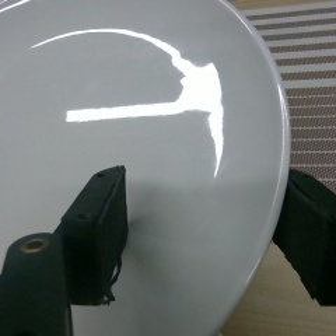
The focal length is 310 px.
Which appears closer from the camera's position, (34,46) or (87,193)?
(87,193)

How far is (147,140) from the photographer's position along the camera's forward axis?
115mm

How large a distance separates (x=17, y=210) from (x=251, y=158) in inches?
3.58

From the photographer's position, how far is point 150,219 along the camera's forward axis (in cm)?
9.7

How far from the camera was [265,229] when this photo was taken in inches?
3.13

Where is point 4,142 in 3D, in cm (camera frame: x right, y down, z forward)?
(-7.5, -1.2, 14.1)

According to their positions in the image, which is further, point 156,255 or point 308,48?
point 308,48

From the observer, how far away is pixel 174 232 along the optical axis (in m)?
0.093

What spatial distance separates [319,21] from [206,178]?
0.330 m

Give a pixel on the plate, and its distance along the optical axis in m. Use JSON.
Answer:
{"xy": [88, 84], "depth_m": 0.146}

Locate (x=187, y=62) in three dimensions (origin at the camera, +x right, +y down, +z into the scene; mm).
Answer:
(8, -43, 122)

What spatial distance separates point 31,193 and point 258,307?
14.3 centimetres

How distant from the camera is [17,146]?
138mm

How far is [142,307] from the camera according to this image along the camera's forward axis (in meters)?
0.084

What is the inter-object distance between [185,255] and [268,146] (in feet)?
0.131

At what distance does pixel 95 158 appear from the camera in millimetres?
122

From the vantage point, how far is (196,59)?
0.389ft

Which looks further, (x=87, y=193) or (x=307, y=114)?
(x=307, y=114)
